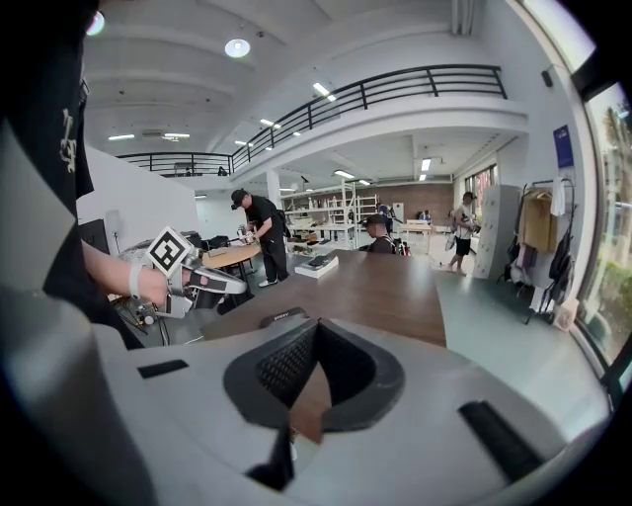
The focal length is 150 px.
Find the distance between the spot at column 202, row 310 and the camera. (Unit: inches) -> About 69 in.
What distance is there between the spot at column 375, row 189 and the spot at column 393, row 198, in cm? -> About 92 cm.
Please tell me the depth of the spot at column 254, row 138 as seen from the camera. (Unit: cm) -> About 396 cm.
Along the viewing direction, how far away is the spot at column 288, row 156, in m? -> About 3.19 m.
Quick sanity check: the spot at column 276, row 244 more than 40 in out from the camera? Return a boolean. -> True
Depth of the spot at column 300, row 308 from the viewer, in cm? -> About 51 cm.
